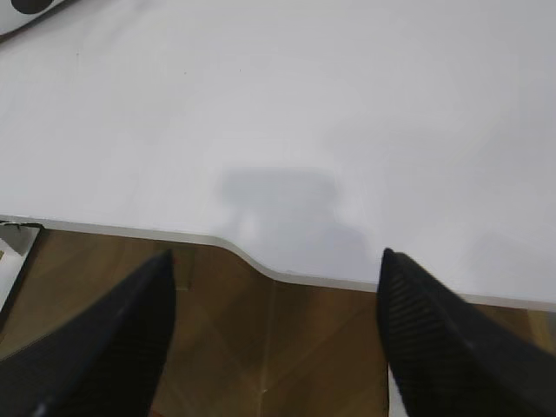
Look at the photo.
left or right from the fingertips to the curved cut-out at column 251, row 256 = Left
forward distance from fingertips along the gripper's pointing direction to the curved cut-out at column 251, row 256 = 7.4 inches
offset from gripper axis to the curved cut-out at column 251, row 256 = 0.6 inches left, 4.4 inches down
